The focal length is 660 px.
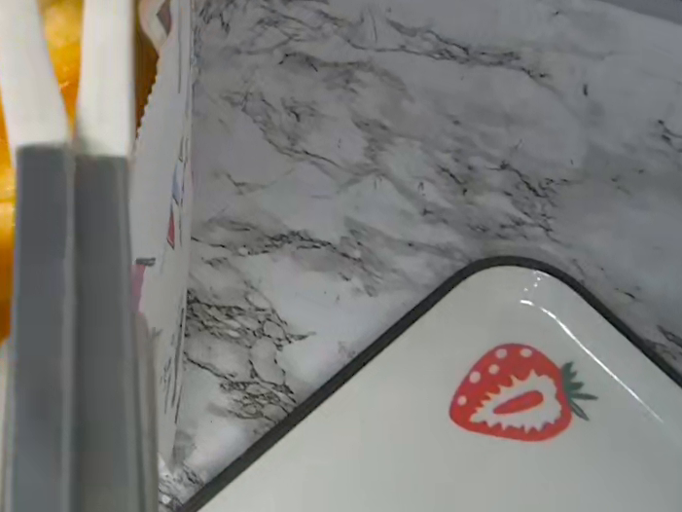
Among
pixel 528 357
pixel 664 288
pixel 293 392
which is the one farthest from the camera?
pixel 664 288

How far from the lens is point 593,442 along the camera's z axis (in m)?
0.404

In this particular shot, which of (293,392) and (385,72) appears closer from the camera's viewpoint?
(293,392)

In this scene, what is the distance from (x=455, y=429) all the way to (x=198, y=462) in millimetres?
134

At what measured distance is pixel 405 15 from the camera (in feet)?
1.594

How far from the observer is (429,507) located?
0.377 m

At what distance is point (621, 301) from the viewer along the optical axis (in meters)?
0.438

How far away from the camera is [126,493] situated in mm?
70

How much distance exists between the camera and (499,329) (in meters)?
0.414

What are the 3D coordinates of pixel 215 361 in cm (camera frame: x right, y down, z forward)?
(-7.2, 5.7, 38.4)

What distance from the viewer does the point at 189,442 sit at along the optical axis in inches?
14.42

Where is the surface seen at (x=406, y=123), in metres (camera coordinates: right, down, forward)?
(0.036, -0.080, 0.458)

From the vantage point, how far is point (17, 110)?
72mm

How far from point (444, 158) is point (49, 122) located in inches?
15.49

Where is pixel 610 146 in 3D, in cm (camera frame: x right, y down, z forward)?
(14.6, -6.3, 47.3)

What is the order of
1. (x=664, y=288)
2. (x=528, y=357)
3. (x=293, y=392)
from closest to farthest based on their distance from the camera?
1. (x=293, y=392)
2. (x=528, y=357)
3. (x=664, y=288)

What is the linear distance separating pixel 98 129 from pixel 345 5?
436 millimetres

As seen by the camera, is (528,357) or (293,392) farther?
(528,357)

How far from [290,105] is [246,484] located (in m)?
0.226

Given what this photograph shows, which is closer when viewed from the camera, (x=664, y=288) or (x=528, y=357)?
(x=528, y=357)

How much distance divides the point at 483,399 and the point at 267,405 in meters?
0.110

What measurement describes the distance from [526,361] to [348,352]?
8.8 centimetres

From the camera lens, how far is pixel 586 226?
0.452 meters
